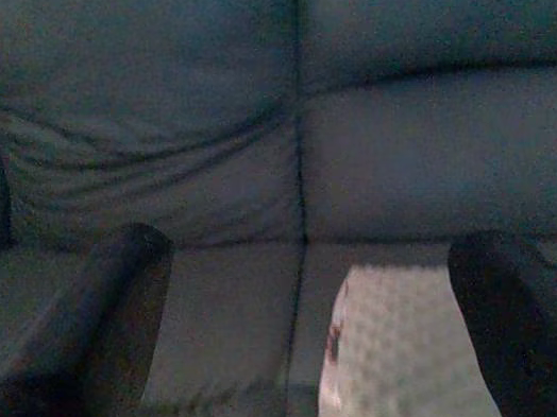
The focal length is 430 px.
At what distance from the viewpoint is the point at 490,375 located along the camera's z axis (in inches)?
3.19

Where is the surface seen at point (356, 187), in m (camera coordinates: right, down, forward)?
(0.115, -0.031, 0.637)

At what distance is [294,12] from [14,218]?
0.518 meters

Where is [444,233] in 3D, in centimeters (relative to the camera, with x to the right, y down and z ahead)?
(24.0, 3.7, 62.0)

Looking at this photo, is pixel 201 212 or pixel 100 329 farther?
pixel 201 212

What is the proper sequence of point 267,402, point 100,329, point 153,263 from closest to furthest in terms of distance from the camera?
point 100,329 < point 153,263 < point 267,402

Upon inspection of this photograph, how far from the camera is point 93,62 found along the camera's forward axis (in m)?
0.575

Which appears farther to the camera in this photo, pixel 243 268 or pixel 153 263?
pixel 243 268

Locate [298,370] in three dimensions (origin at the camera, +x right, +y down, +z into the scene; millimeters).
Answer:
(20, 169, 441)

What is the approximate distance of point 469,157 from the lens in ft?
1.957

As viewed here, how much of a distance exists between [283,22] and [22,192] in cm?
45.4

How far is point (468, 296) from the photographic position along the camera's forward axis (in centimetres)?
9.2

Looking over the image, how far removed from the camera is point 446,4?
1.808 ft

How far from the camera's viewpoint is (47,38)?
571 millimetres

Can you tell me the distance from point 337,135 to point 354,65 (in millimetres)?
98

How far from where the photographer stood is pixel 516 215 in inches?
23.49

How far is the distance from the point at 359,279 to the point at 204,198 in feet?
0.953

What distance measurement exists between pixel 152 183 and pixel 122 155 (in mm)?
56

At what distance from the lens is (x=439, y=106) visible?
600mm

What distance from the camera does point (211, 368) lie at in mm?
447

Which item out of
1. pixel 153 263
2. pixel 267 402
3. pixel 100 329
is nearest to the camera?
pixel 100 329

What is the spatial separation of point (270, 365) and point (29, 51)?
50.9cm

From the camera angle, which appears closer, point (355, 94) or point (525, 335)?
point (525, 335)
